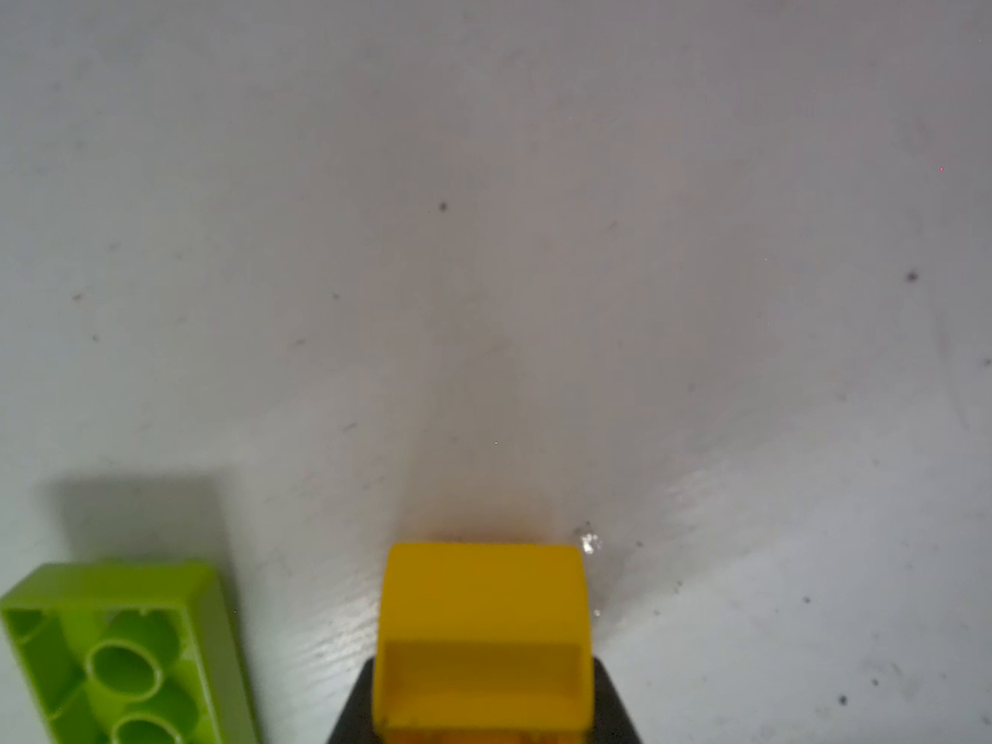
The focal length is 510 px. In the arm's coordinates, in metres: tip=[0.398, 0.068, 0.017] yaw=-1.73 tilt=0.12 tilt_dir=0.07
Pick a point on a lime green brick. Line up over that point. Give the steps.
Lime green brick: pixel (123, 642)
Spot straight below the gripper: (468, 683)
Error right in the picture ≈ -0.059 m
Error up in the picture ≈ 0.013 m
Picture right, in the arm's axes = (cos(yaw), sin(yaw)) = (cos(-1.73), sin(-1.73)) = (-0.159, -0.987)
Picture up, in the arm's axes = (-sin(yaw), cos(yaw)) = (0.987, -0.159)
Move = error right × picture right + error up × picture up = -0.059 × (-0.159, -0.987) + 0.013 × (0.987, -0.159) = (0.022, 0.056) m
New position = tip + move = (0.398, 0.068) + (0.022, 0.056) = (0.420, 0.124) m
Distance to move = √(0.022² + 0.056²) = 0.060 m
Lined up already (within 0.02 m)? 0.060 ≥ 0.02, so no
